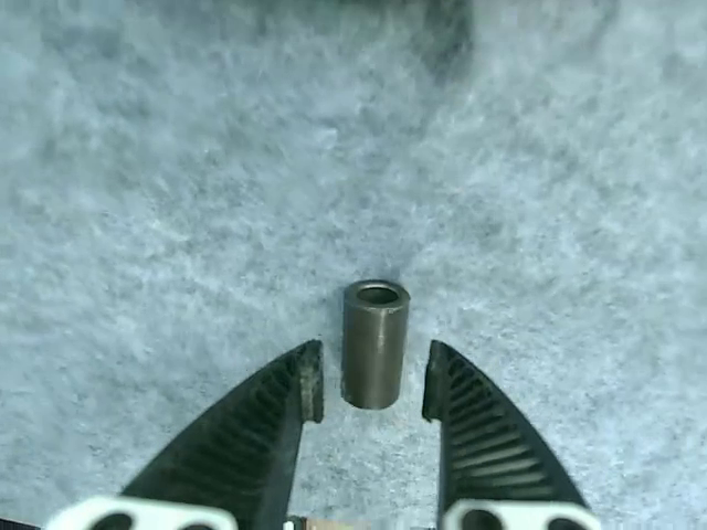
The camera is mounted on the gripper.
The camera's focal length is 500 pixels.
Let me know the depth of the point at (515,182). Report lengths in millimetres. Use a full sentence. From the lens, the point at (515,182) is about 121 millimetres away.
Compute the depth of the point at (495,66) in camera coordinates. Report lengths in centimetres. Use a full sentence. The point at (495,66) sits 11.0 centimetres from the camera.
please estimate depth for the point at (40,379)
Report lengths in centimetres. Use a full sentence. The distance from the camera to the point at (40,379) is 16.1 centimetres.
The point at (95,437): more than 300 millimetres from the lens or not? No.
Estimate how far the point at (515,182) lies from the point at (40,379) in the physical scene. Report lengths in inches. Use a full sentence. Measured point to point, the point at (40,379) and the point at (515,182) are 6.2 inches apart.
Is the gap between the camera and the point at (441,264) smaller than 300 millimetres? Yes.
